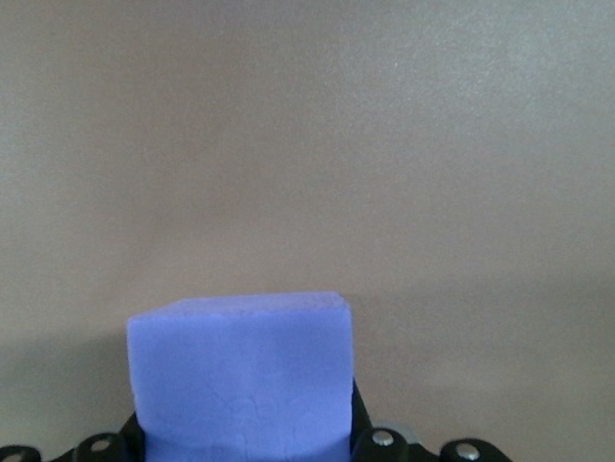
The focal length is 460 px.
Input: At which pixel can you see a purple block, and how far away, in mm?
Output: (244,386), 115 millimetres
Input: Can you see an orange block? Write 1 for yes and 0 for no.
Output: 0
